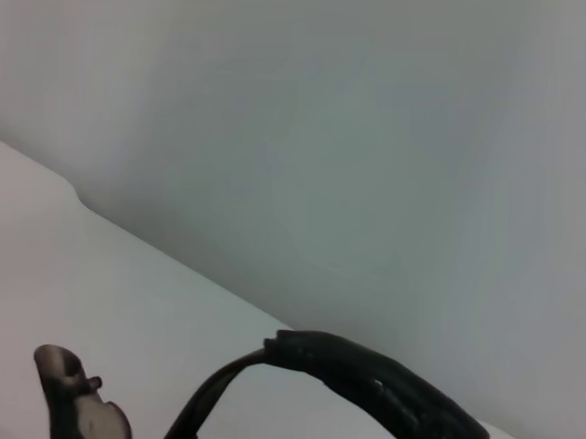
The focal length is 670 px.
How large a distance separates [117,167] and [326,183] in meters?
0.211

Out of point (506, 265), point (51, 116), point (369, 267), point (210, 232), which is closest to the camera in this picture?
point (506, 265)

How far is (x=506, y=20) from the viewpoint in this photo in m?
0.423

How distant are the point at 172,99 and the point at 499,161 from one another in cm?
27.7

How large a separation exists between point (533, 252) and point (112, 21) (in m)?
0.398

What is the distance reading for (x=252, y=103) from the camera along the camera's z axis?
0.529 meters

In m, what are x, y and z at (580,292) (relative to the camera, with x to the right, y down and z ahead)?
(0.182, 0.046, 0.422)

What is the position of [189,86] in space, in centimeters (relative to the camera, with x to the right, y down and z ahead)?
(-8.4, -10.9, 55.8)

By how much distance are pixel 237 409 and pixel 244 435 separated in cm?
2.1

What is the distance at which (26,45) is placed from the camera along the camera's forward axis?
2.130 feet

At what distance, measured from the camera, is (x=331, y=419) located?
1.348 feet

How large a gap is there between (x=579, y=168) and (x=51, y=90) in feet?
1.537

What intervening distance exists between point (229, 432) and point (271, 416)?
33mm

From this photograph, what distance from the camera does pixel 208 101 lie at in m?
0.550

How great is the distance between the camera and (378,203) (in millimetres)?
484

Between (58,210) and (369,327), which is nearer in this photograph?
(369,327)

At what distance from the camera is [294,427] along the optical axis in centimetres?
39.4

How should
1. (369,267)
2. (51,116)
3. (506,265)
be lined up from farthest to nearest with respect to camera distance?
(51,116), (369,267), (506,265)

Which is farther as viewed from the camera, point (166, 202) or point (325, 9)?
point (166, 202)

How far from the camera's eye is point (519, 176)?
43.0cm

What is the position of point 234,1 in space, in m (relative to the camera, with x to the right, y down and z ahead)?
(-0.045, -0.168, 0.526)

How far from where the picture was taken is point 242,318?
0.491 meters
